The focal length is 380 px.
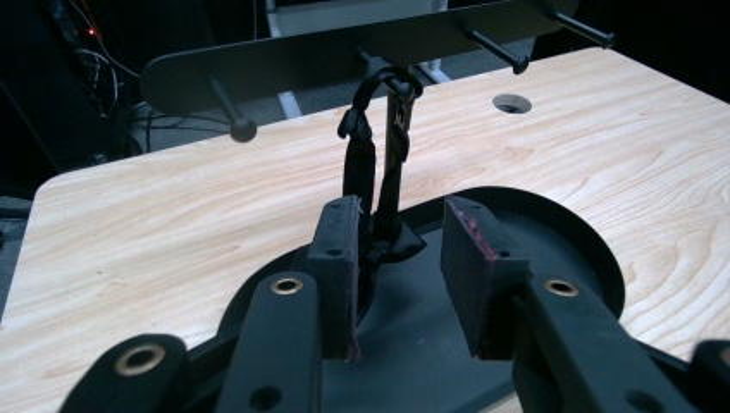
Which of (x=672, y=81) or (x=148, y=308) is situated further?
(x=672, y=81)

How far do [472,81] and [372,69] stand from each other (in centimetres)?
41.8

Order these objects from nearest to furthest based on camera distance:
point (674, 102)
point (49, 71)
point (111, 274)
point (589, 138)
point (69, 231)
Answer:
point (111, 274)
point (69, 231)
point (589, 138)
point (674, 102)
point (49, 71)

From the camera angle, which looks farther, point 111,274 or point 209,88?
point 111,274

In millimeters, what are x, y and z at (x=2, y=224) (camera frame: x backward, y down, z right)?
(-1141, 54, -1114)

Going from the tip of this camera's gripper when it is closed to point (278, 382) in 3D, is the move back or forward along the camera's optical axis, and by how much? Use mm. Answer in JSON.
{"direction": "back", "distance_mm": 64}

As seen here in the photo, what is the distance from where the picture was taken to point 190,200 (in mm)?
370

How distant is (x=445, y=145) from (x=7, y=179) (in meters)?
1.34

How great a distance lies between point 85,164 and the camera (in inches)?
51.01

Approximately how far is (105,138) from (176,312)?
132.9cm

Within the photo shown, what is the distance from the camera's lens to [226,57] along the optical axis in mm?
144

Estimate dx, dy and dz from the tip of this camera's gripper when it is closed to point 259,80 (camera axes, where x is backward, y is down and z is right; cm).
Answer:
(-4.3, -6.1, -5.4)

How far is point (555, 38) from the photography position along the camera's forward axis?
4.741 ft

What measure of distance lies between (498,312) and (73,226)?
0.41 meters

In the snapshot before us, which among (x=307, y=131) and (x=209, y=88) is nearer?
(x=209, y=88)

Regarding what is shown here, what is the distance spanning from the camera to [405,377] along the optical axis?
249mm

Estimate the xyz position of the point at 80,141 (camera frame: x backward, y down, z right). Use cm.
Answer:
(-125.4, -22.0, -96.6)

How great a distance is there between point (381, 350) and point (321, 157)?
22.5 centimetres

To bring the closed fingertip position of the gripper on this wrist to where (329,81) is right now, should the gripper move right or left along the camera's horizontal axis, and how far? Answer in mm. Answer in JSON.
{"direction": "left", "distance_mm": 26}

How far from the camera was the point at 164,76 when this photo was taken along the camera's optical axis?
137mm

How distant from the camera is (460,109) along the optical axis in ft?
1.56

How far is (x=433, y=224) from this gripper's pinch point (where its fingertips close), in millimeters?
231

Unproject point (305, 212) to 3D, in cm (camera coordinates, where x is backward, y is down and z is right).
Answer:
(-35.7, 0.5, -5.7)

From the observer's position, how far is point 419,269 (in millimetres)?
308

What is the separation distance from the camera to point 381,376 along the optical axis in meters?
0.25

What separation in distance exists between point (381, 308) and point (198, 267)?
15.8cm

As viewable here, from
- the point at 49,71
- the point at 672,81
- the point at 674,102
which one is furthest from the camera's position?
the point at 49,71
